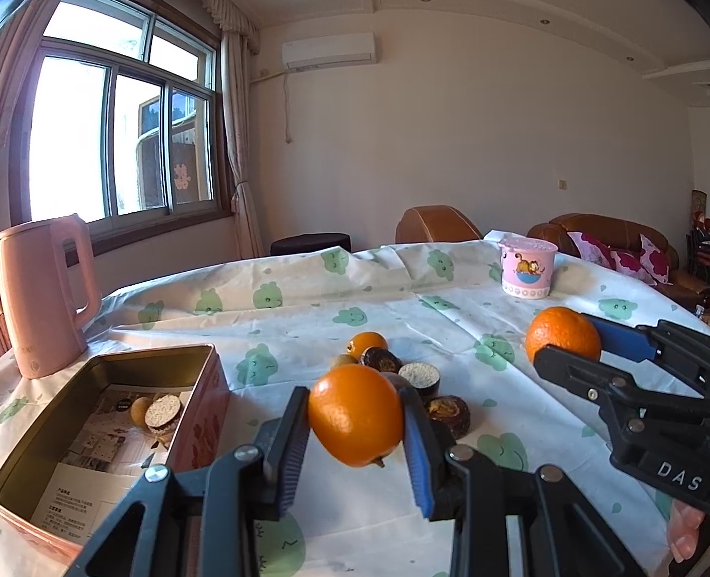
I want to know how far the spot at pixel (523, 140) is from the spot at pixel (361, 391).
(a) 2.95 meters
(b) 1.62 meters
(a) 2.95 meters
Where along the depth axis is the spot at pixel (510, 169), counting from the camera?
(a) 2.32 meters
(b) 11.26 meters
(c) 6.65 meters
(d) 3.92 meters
(a) 2.32 meters
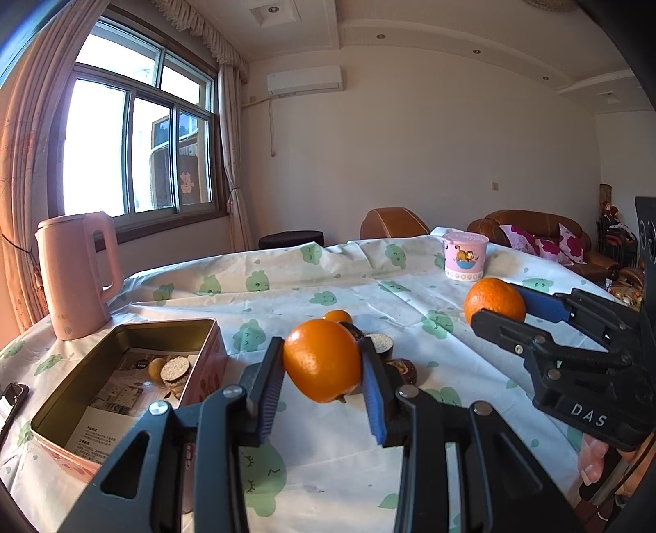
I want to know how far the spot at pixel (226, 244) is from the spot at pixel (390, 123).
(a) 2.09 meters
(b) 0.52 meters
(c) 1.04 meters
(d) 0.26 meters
(a) 2.09 meters
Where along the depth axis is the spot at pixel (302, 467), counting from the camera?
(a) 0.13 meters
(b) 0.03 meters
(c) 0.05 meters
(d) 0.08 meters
(a) 0.13 meters
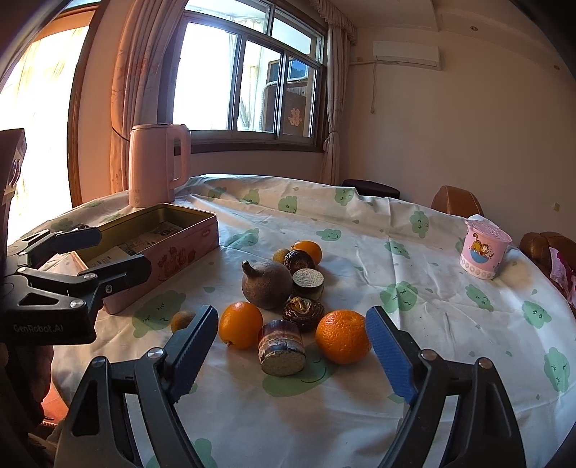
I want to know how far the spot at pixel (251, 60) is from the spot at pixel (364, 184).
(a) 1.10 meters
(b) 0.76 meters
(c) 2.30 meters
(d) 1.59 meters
(d) 1.59 meters
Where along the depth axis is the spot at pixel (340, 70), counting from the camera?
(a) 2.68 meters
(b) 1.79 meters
(b) 1.79 meters
